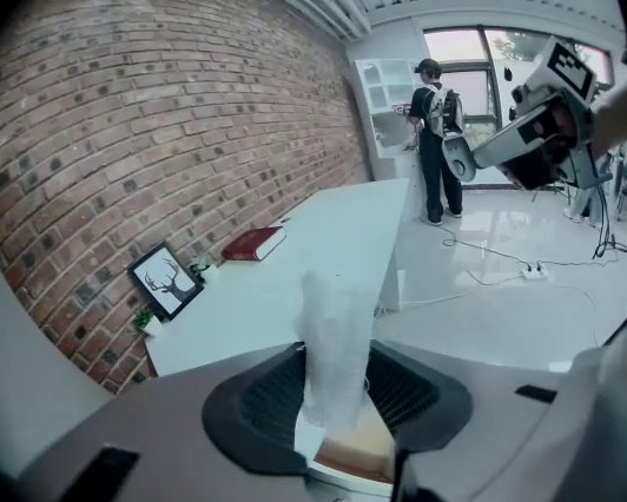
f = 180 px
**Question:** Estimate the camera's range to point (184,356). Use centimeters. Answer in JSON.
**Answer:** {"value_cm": 32.0}

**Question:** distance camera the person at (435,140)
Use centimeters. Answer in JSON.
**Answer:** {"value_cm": 127.4}

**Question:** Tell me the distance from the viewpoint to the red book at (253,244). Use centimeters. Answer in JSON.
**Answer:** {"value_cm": 59.9}

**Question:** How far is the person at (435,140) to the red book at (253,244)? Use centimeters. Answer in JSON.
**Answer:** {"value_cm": 179.2}

